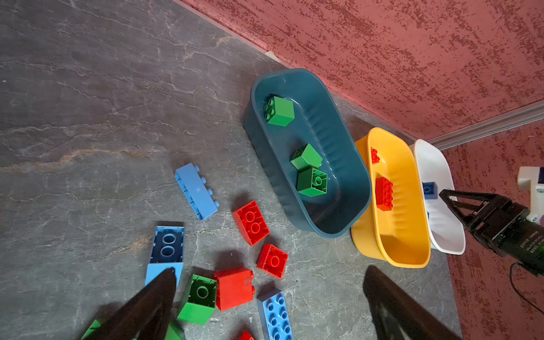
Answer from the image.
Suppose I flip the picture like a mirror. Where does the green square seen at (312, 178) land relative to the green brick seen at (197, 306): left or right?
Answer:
left
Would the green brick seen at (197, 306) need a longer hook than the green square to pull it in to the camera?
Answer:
no
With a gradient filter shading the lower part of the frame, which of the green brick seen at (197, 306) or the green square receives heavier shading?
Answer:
the green brick
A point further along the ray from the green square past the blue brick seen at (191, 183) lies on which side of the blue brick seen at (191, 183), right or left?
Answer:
left
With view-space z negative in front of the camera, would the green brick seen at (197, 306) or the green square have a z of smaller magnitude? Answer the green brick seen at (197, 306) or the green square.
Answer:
the green brick
